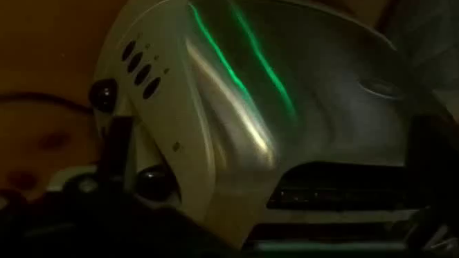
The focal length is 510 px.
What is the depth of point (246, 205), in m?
0.28
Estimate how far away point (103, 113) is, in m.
0.37
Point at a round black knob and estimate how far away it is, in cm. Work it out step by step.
Pixel: (103, 90)
Edges: (101, 111), (104, 78)
Apparent span = √((104 - 101)² + (111 - 78)²) = 33 px
Real span ≈ 2.3 cm
Depth = focal length · real span / apparent span = 510 · 2.3 / 33 = 35.5 cm
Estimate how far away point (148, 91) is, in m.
0.32
